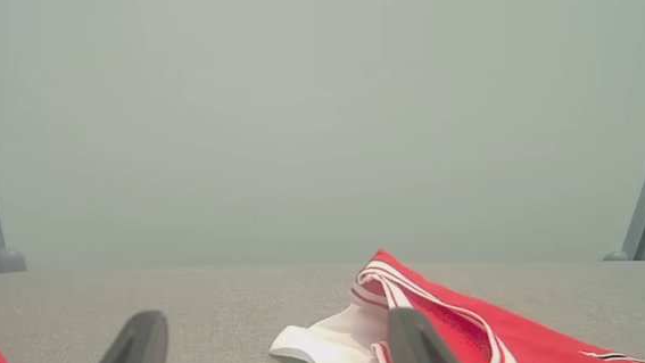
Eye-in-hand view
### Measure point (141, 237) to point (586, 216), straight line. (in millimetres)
691 millimetres

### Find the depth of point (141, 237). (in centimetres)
I'd estimate 83.5 centimetres.

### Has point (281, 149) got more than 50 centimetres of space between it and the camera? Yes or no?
yes

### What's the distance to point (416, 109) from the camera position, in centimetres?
Approximately 82.1 centimetres.

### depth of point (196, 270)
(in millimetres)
Looks like 521 millimetres.

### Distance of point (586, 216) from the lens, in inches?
35.7 inches, roughly.

